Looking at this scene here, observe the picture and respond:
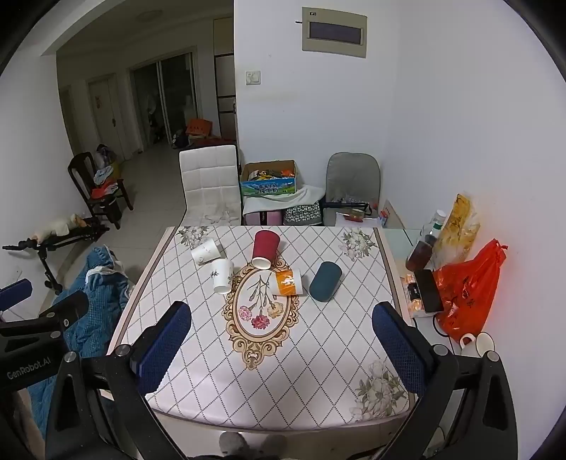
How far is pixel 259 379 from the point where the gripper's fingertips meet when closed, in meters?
0.481

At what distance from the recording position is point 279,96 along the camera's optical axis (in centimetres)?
120.2

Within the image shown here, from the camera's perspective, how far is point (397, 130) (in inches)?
44.60

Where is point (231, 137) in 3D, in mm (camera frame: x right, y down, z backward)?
(-965, -1901, -3674)

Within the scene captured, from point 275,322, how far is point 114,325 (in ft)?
3.109

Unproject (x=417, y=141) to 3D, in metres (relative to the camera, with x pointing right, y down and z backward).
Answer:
(0.727, -0.528, -0.923)

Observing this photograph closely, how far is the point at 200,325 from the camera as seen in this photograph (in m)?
0.584

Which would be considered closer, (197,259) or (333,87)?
(197,259)

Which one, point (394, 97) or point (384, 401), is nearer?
point (384, 401)

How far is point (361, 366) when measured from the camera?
0.489m

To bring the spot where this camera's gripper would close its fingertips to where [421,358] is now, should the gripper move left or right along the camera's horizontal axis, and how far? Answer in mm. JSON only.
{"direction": "right", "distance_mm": 52}

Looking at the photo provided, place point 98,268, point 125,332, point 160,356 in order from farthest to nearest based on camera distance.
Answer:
1. point 98,268
2. point 125,332
3. point 160,356

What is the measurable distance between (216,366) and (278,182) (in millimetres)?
1168

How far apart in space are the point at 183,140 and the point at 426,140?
4127 mm

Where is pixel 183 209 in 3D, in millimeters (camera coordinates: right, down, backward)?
(-1151, -341, -2299)

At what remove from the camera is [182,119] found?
3.729m

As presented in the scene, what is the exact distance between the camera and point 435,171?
80.2 centimetres

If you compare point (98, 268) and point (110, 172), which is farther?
point (110, 172)

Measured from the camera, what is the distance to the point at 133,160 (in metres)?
3.657

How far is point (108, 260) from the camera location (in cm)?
105.0

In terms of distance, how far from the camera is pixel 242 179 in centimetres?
148.1

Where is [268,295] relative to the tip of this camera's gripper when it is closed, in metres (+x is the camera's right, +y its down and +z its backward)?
(-0.049, 0.143, -0.541)

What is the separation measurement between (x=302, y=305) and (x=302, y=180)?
118.5 cm

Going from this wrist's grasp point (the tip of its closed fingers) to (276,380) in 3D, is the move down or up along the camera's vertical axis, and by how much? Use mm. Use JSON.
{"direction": "down", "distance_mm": 327}

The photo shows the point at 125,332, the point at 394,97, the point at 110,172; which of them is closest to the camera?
the point at 125,332

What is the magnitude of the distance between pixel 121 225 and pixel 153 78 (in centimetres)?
365.3

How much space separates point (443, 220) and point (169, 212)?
2.531m
